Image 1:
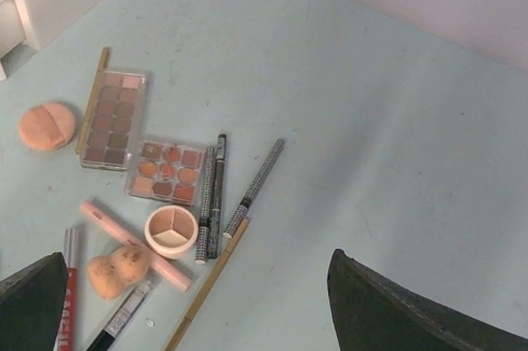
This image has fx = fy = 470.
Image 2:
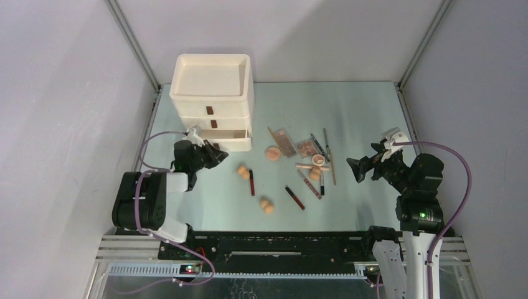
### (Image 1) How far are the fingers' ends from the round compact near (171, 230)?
approximately 28.3 centimetres

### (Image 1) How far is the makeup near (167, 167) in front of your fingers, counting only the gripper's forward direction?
approximately 25.2 centimetres

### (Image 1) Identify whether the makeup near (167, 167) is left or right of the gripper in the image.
left

